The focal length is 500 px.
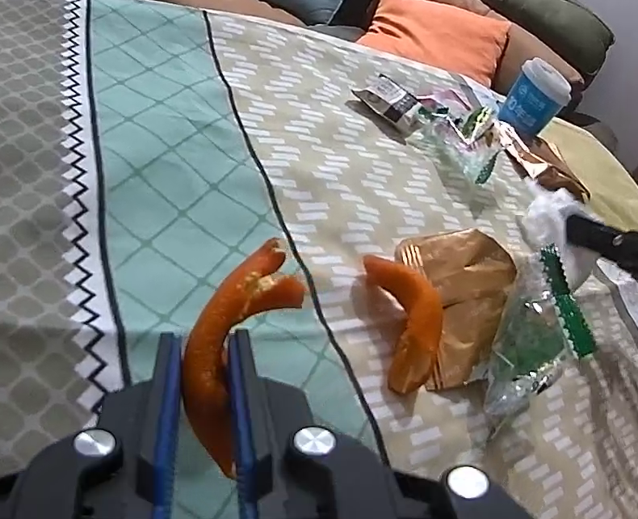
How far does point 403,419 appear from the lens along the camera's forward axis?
7.24 inches

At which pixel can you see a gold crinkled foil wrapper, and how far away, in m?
[464, 298], 0.220 m

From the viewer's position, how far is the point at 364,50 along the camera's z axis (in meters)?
0.389

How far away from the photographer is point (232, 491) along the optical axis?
13.6 centimetres

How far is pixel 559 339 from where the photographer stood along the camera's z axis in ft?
0.648

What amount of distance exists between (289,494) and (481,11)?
1.507 meters

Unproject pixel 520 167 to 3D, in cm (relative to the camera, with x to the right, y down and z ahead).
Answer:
(18.1, -7.6, 41.0)

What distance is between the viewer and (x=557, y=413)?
0.232 meters

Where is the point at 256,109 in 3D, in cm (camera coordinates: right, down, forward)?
(-3.4, -8.5, 27.4)

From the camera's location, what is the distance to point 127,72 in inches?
9.36

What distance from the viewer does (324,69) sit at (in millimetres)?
342

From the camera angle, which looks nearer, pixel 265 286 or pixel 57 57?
pixel 265 286

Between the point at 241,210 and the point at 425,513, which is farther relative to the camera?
the point at 241,210

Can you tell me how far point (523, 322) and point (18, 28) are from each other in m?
0.288

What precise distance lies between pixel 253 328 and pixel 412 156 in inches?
7.54

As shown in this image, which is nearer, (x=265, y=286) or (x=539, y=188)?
(x=265, y=286)

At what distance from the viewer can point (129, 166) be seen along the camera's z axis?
19.7cm

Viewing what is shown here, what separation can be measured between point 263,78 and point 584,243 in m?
0.231
